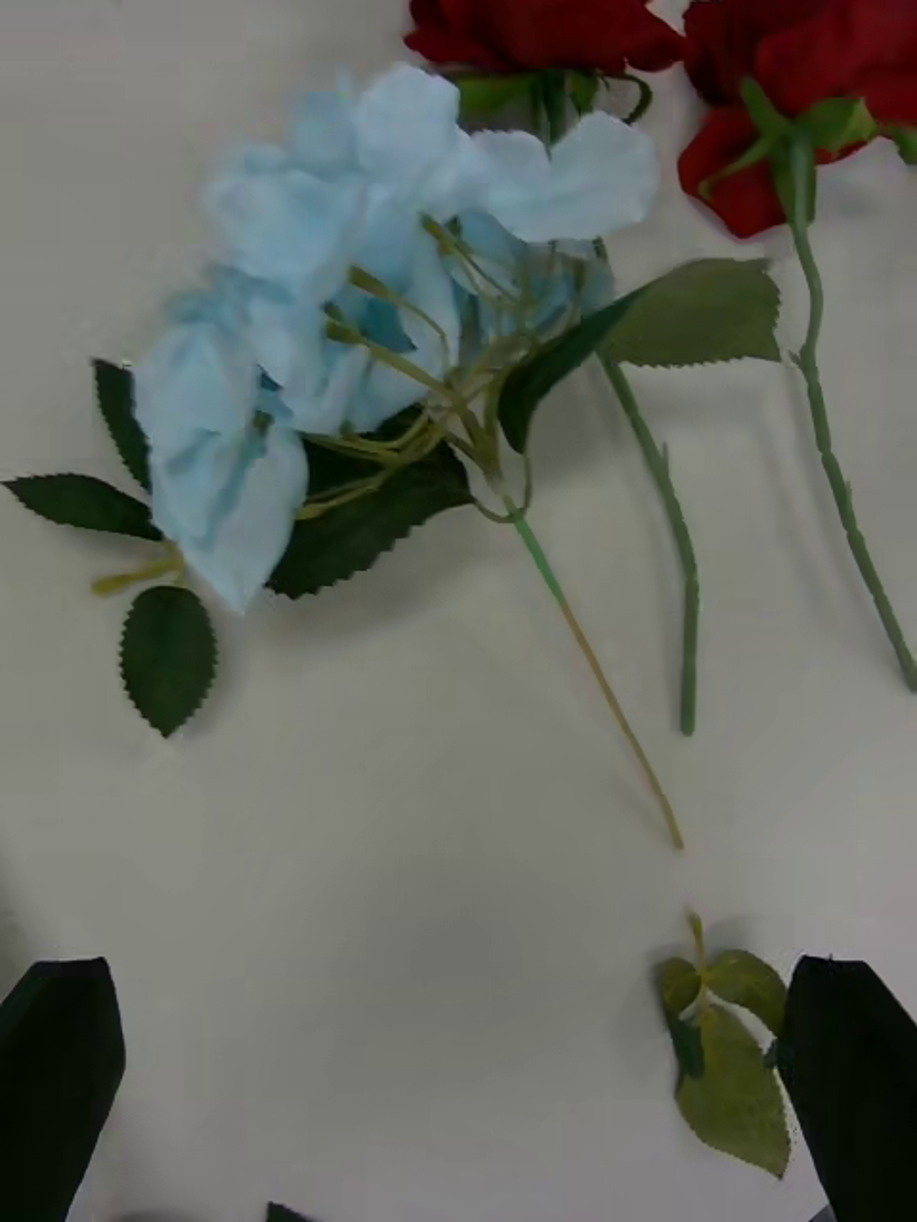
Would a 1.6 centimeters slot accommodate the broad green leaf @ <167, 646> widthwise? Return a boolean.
False
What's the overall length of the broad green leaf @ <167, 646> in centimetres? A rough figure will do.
Roughly 5 centimeters
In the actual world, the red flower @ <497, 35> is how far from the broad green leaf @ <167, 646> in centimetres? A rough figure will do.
Roughly 21 centimeters
